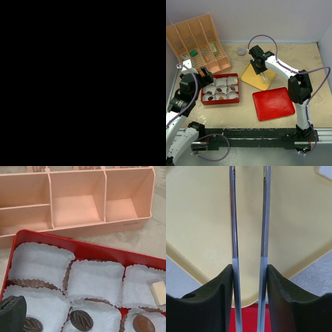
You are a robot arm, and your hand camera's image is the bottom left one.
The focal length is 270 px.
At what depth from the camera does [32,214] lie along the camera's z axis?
382mm

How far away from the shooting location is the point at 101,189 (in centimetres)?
39.8

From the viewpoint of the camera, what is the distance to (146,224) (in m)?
0.470

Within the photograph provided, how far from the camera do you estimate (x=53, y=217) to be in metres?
0.407

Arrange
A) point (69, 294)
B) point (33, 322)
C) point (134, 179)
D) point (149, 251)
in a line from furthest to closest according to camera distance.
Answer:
1. point (149, 251)
2. point (134, 179)
3. point (69, 294)
4. point (33, 322)

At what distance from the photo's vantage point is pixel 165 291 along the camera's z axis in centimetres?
40.6

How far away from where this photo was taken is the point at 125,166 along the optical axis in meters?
0.479

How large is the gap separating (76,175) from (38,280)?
0.504 ft

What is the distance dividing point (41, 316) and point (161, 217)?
279 mm

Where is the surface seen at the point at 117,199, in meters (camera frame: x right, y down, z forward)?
(0.061, -0.088, 0.471)

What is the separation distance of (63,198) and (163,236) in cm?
18.8

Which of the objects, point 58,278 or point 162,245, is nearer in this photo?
point 58,278

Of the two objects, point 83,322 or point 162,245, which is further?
point 162,245

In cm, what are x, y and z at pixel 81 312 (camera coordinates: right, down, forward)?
(-0.2, 8.9, 37.4)

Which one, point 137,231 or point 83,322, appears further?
point 137,231

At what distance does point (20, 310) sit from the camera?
0.142m

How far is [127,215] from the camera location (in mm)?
464

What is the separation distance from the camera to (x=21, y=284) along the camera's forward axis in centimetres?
37.0

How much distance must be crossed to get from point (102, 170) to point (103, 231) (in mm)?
98

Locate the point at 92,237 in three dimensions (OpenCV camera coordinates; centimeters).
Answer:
(1.7, -1.8, 43.6)

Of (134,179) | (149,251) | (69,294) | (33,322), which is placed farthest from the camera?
(149,251)

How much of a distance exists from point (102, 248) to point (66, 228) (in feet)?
0.201

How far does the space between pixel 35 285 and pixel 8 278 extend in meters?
0.036
